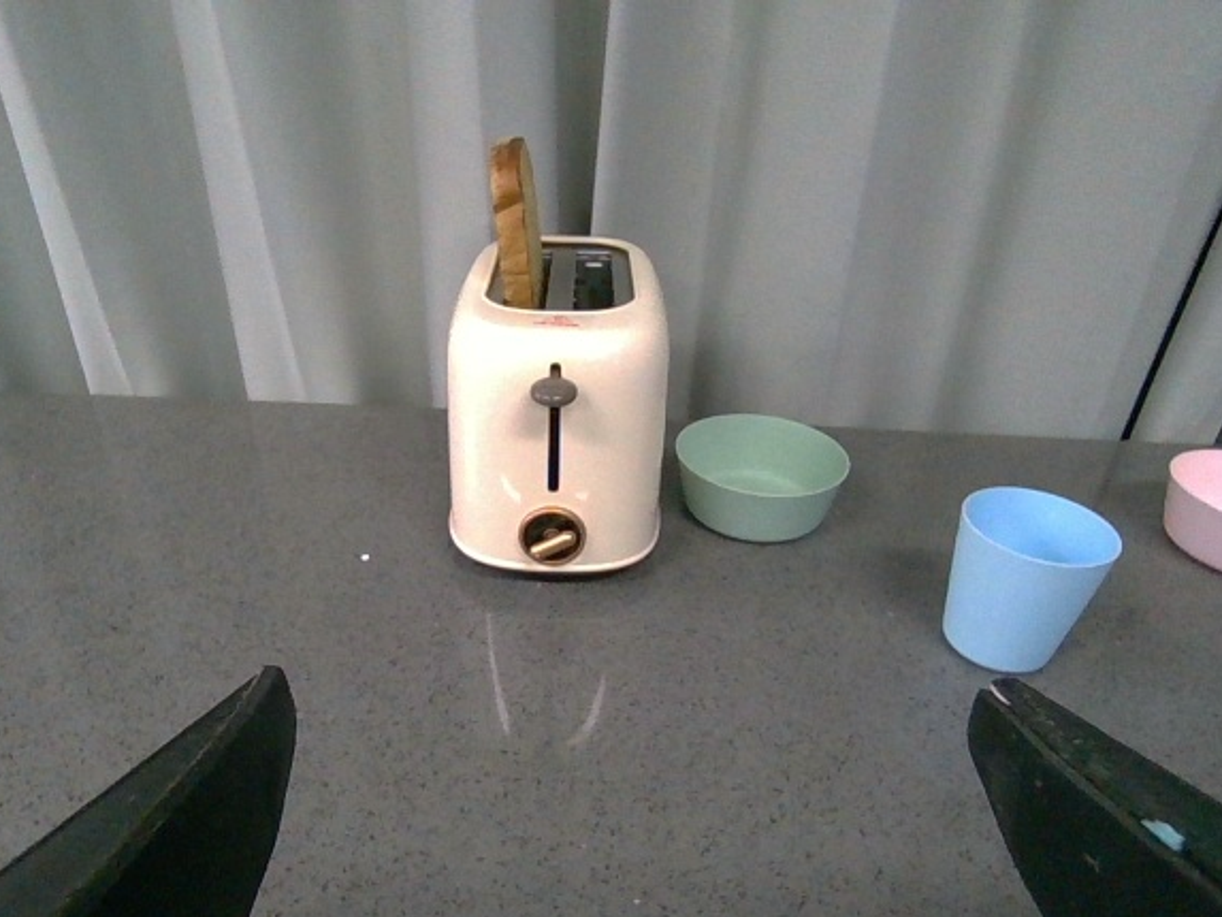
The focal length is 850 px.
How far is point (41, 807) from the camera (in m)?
0.384
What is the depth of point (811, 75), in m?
0.596
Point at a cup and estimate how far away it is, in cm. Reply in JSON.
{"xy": [1003, 574], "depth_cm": 44.1}
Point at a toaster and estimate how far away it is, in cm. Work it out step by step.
Pixel: (557, 389)
Opposite edges: (448, 405), (664, 405)
Apparent size = 664 - 448 = 216 px
True size ≈ 12.2 cm
Distance = focal length * true size / apparent size = 850 * 12.2 / 216 = 48.0 cm
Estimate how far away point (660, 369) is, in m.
0.473
